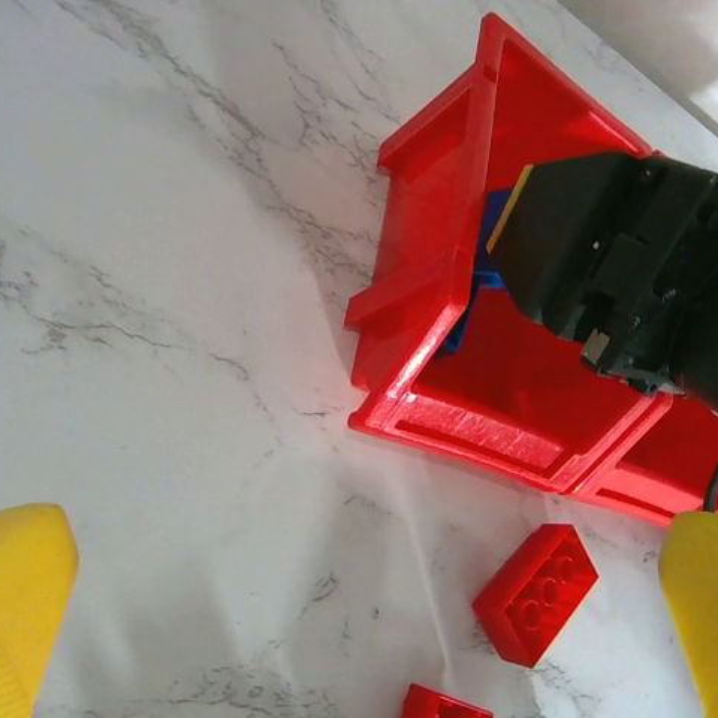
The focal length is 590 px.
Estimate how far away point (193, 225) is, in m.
0.24
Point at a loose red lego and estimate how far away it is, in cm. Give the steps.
Position in the image: (545, 594)
Opposite edges: (494, 647), (578, 534)
Span in the image = sqrt((578 - 494)^2 + (647 - 534)^2) = 141 px
Physical span ≈ 6.9 cm
Depth = focal length * physical span / span in the image = 590 * 6.9 / 141 = 28.9 cm
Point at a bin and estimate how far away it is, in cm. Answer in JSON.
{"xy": [468, 427], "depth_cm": 24.6}
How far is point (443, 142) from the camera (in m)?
0.26
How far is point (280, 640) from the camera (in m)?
0.22
